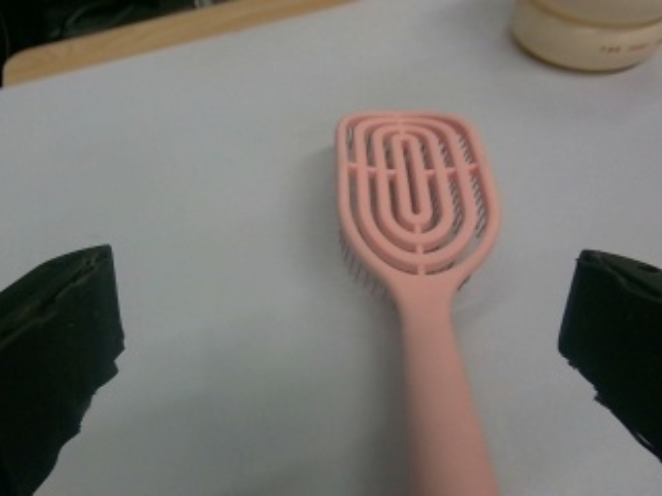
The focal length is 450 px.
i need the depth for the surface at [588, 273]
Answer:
8.5 cm.
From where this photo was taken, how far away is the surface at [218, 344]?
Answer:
20.1 cm.
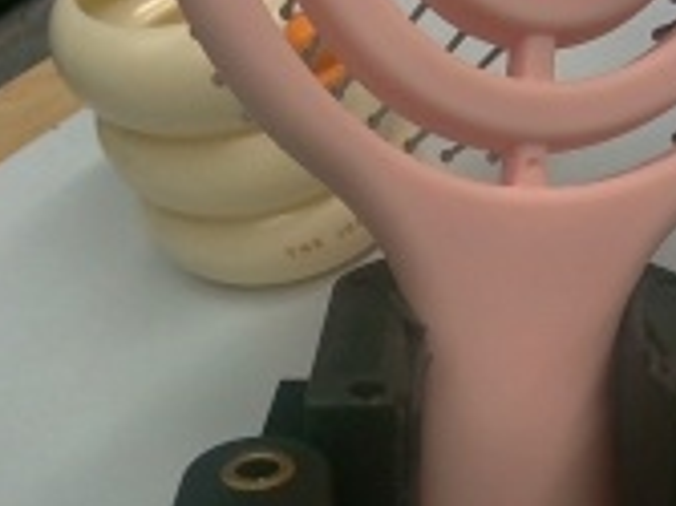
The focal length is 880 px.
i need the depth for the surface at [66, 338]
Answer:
31.4 cm.
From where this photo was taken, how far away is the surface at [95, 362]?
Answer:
30.3 cm.
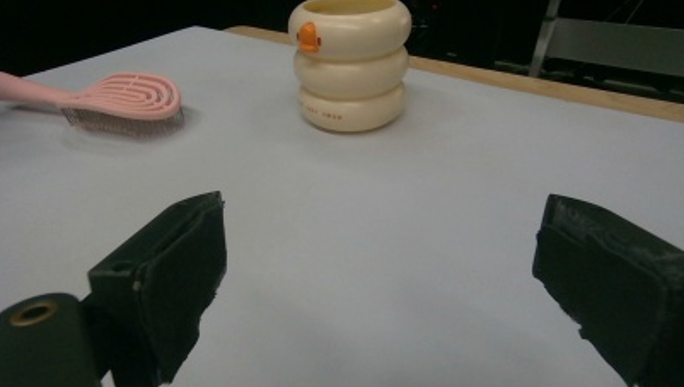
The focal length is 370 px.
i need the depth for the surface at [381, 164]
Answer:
29.3 cm.
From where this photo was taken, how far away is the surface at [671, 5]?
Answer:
136.1 cm.
